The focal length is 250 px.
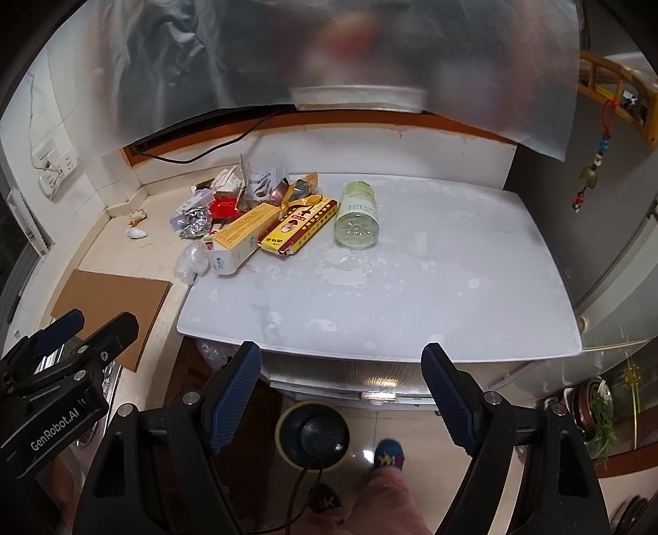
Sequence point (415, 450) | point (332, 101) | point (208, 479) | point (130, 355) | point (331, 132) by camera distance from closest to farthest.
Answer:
point (208, 479) → point (130, 355) → point (332, 101) → point (331, 132) → point (415, 450)

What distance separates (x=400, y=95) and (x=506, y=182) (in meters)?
0.32

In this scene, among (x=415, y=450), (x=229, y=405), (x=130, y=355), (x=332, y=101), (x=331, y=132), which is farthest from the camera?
(x=415, y=450)

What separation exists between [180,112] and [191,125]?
0.12 metres

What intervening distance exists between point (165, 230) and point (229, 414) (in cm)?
56.7

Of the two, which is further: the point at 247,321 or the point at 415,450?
the point at 415,450

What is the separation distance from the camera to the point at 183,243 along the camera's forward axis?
44.1 centimetres

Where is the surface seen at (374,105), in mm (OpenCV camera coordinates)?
(66, -315, 369)

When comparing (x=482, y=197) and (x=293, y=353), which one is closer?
(x=293, y=353)

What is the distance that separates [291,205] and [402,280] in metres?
0.22

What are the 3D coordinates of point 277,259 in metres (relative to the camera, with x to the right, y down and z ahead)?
(-0.095, -0.038, 0.394)

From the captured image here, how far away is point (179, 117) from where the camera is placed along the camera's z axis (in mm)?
363

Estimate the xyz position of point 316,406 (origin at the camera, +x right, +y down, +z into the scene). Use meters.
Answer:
(-0.071, 0.403, 0.767)

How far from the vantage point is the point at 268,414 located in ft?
2.56

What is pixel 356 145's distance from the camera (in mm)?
464

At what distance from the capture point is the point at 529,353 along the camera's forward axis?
267 millimetres

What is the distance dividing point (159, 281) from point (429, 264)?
45.9 centimetres

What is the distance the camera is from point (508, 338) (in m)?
0.28

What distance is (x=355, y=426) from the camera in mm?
901

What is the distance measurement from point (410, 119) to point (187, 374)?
2.056 ft

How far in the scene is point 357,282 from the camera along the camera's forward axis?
1.174ft

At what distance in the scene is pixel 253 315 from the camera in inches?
13.35
